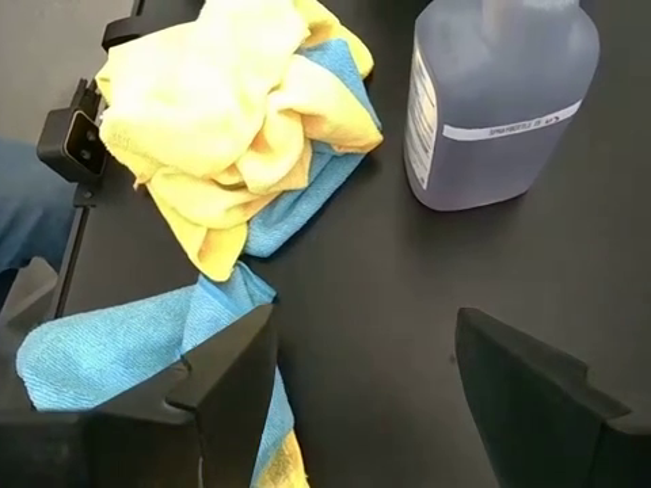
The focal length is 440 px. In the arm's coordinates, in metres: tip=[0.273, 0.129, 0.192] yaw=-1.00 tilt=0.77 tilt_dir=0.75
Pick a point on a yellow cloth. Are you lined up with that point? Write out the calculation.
Yellow cloth: at (223, 102)
Going straight down, the gripper lands at: (396, 390)
Offset right in the picture: about -0.106 m
Offset up in the picture: about 0.185 m
Picture right, in the arm's axes = (cos(yaw), sin(yaw)) = (cos(-1.00), sin(-1.00)) = (0.540, -0.841)
Picture up, in the arm's axes = (-sin(yaw), cos(yaw)) = (0.841, 0.540)
Move = offset right * picture right + offset up * picture up = -0.106 * (0.540, -0.841) + 0.185 * (0.841, 0.540) = (0.098, 0.189) m
Target = tip + move = (0.273, 0.129) + (0.098, 0.189) = (0.371, 0.318) m
Distance to move = sqrt(0.098^2 + 0.189^2) = 0.213 m
Lined up (within 0.02 m)? 0.213 >= 0.02, so no
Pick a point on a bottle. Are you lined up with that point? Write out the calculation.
Bottle: at (506, 52)
Going straight down, the gripper lands at: (396, 390)
Offset right in the picture: about 0.064 m
Offset up in the picture: about 0.140 m
Picture right, in the arm's axes = (cos(yaw), sin(yaw)) = (cos(-1.00), sin(-1.00)) = (0.540, -0.841)
Picture up, in the arm's axes = (-sin(yaw), cos(yaw)) = (0.841, 0.540)
Move = offset right * picture right + offset up * picture up = 0.064 * (0.540, -0.841) + 0.140 * (0.841, 0.540) = (0.152, 0.022) m
Target = tip + move = (0.273, 0.129) + (0.152, 0.022) = (0.425, 0.151) m
Distance to move = sqrt(0.152^2 + 0.022^2) = 0.154 m
Lined up (within 0.02 m)? 0.154 >= 0.02, so no
